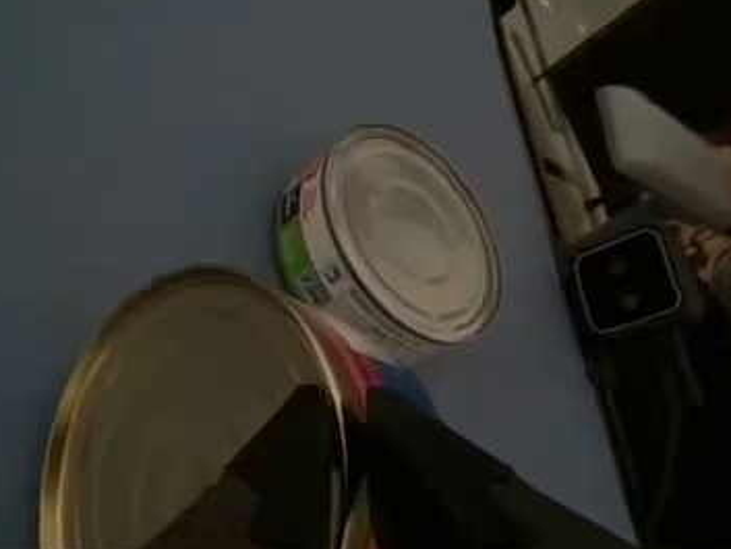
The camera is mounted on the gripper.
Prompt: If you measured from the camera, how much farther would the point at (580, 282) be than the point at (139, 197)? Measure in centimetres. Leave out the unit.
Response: 14.4

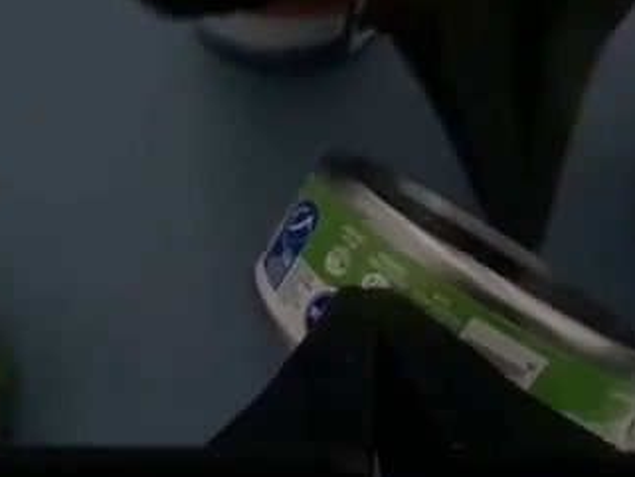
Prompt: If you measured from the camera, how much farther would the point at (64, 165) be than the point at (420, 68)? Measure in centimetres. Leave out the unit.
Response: 5.5

